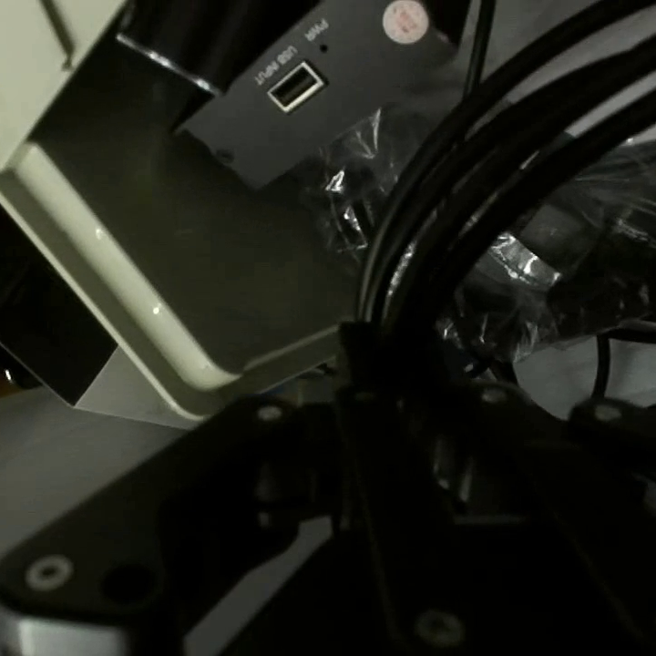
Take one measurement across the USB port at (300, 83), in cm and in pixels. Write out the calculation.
Real size ~ 1.5 cm
Edge pixels: (275, 104), (318, 70)
Size in pixels = sqrt((318 - 275)**2 + (104 - 70)**2) = 55 px
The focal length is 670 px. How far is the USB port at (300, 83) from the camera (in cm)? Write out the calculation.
Distance = focal length * real size / size in pixels = 670 * 1.5 / 55 = 18.3 cm
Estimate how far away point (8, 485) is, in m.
0.373
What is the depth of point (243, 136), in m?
0.186
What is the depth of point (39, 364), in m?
0.323
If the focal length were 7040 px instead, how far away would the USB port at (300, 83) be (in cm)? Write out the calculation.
Distance = focal length * real size / size in pixels = 7040 * 1.5 / 55 = 192.0 cm
